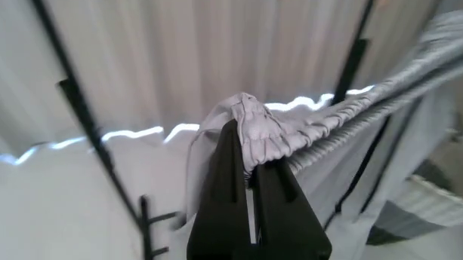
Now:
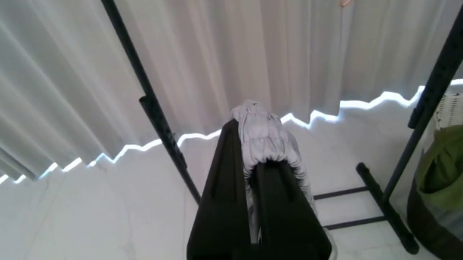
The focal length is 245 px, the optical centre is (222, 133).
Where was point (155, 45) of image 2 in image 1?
[77, 29]
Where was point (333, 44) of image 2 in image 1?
[259, 48]
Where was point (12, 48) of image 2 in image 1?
out of view
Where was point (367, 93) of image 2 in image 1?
[285, 97]
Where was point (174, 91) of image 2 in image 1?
[99, 83]
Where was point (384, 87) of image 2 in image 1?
[297, 92]
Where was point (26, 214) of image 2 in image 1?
out of view
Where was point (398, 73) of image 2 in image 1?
[309, 80]
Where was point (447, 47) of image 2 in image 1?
[347, 53]
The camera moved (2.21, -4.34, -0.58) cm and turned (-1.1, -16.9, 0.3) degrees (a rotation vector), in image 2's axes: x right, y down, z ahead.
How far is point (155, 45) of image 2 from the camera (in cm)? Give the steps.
Same point in image 1: (77, 29)
Lens distortion: small
Without the rotation = (77, 29) rotated by (1.1, 16.9, -0.3) degrees = (161, 36)
Parallax in y = 36 - 45 = -9 px, too small to triangulate
Depth by eye ≈ 115.9 cm
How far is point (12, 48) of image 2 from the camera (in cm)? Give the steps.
Same point in image 1: out of view, so can't triangulate
Depth by eye ≈ 108.7 cm
